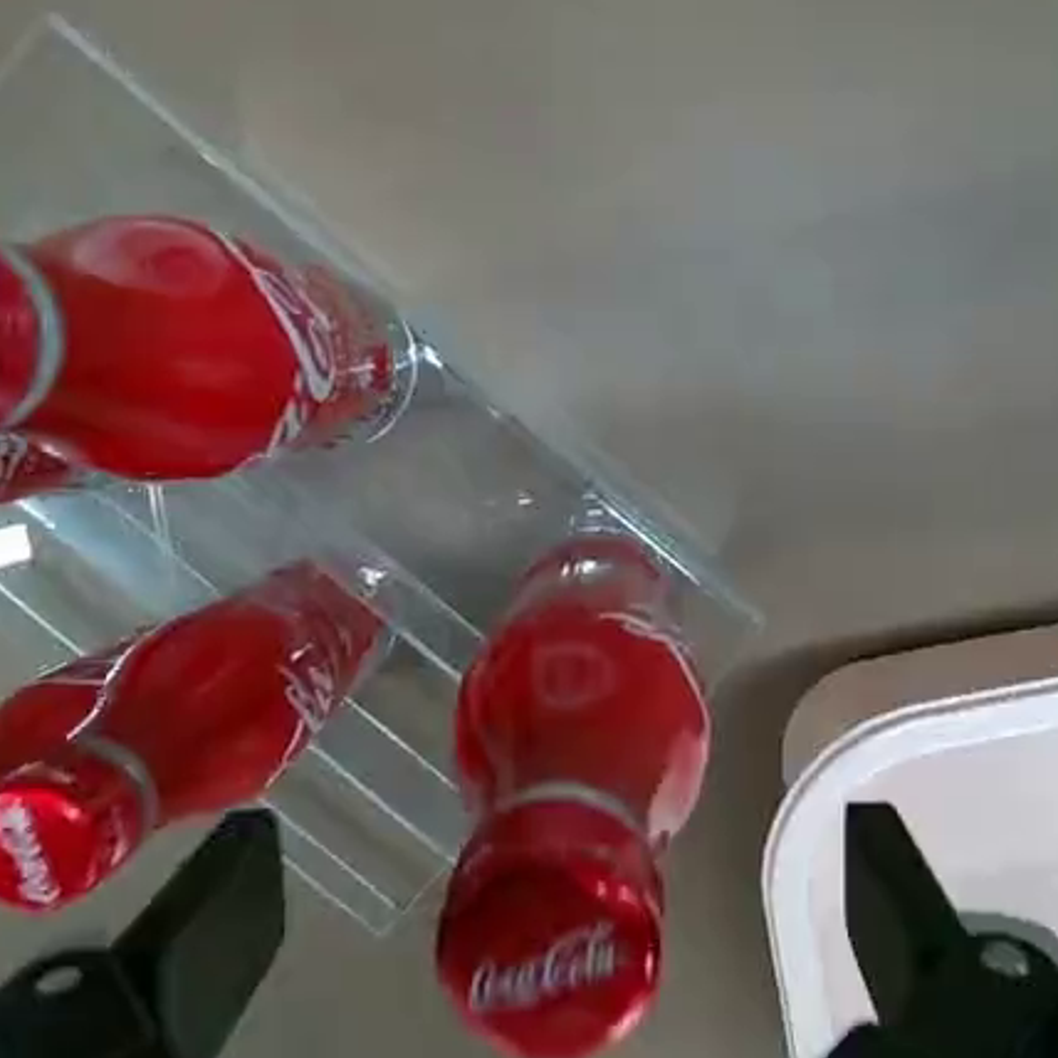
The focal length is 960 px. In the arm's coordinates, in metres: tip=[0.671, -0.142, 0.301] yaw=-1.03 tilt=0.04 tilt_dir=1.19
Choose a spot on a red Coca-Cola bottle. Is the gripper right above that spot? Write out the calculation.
Red Coca-Cola bottle: pixel (579, 713)
Spot straight below the gripper: (571, 811)
Error right in the image ≈ 0.002 m
Error up in the image ≈ 0.014 m
Image right, in the arm's axes = (cos(yaw), sin(yaw)) = (cos(-1.03), sin(-1.03)) = (0.515, -0.857)
Image up, in the arm's axes = (-sin(yaw), cos(yaw)) = (0.857, 0.515)
Move = error right * image right + error up * image up = 0.002 * (0.515, -0.857) + 0.014 * (0.857, 0.515) = (0.013, 0.005) m
New position = tip + move = (0.671, -0.142) + (0.013, 0.005) = (0.684, -0.137) m
Distance to move = sqrt(0.013^2 + 0.005^2) = 0.014 m
Lined up (within 0.02 m)? 0.014 < 0.02, so yes
